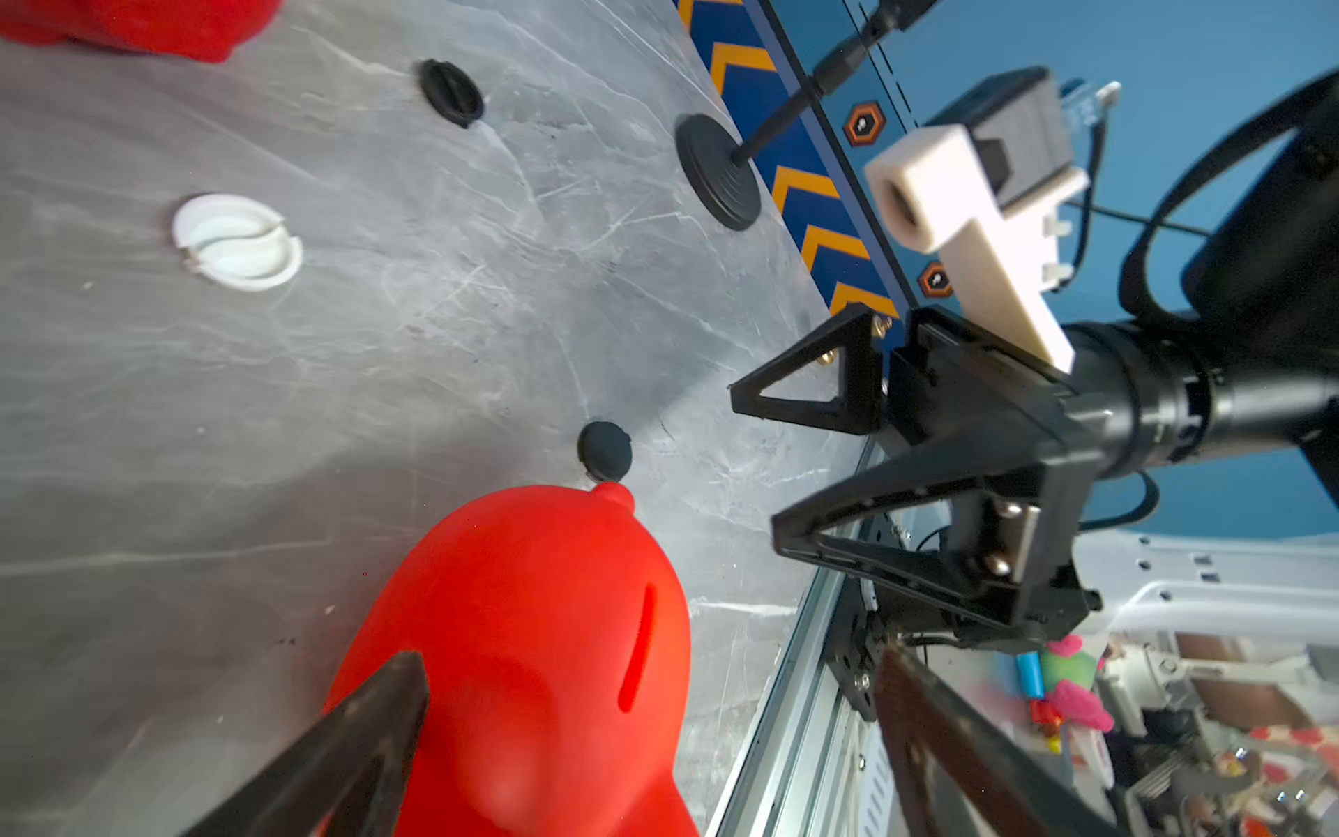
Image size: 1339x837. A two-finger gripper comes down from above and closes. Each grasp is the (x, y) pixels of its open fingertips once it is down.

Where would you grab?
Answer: [[128, 219], [330, 274]]

